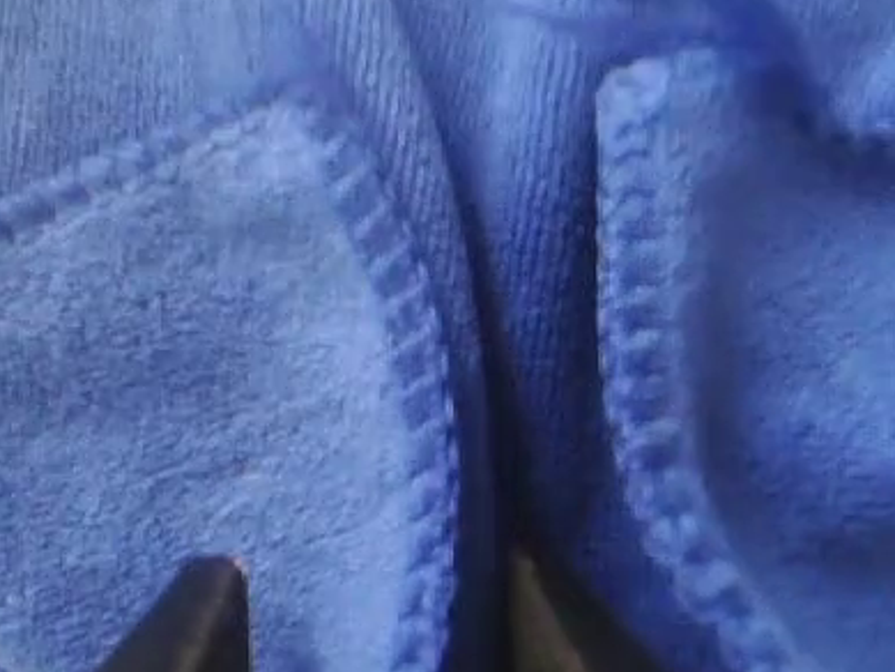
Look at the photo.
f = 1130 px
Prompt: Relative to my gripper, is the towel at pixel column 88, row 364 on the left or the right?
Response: Hmm, left.

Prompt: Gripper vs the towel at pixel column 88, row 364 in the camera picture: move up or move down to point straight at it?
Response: It has to go up to point at the towel at pixel column 88, row 364.

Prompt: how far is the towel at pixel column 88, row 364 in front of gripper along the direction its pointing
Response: I'd say 1.0cm.

